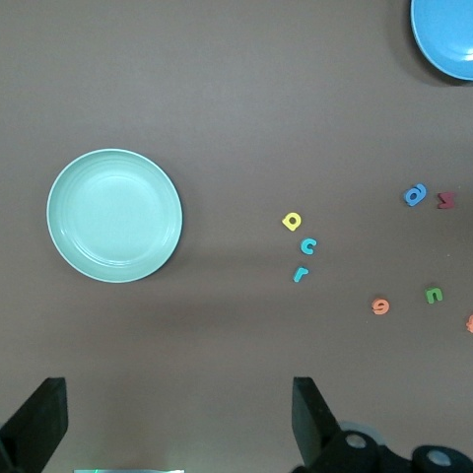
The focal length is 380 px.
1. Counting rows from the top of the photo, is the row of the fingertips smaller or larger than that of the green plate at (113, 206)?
Larger.
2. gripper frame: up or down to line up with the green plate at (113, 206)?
Up.
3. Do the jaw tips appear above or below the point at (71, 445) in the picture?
Above.
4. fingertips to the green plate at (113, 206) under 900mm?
Yes.
